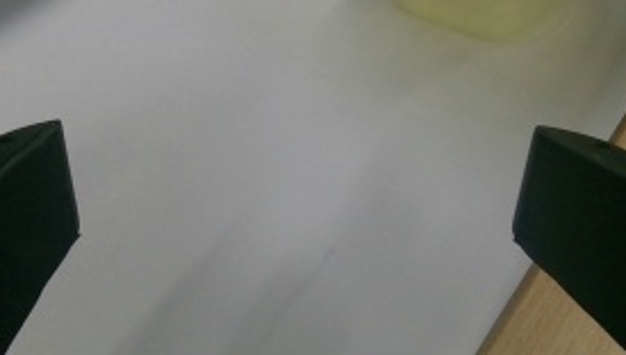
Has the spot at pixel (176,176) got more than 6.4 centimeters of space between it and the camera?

yes

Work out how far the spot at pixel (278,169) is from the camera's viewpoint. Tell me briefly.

Depth: 15.7 centimeters.

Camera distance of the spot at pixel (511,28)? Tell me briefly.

Its depth is about 19.9 centimeters.

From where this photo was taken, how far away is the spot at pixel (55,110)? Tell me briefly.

15.9 centimeters.

